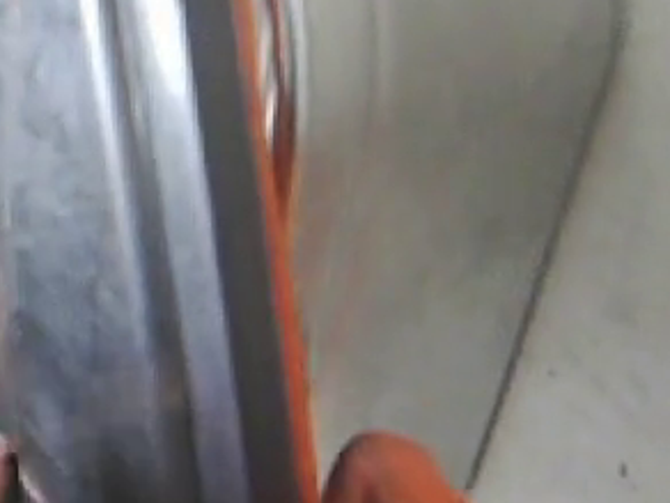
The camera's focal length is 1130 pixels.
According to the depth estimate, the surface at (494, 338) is 6.5 inches from the camera.
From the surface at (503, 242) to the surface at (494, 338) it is 0.7 inches.
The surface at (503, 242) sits 6.0 inches from the camera.
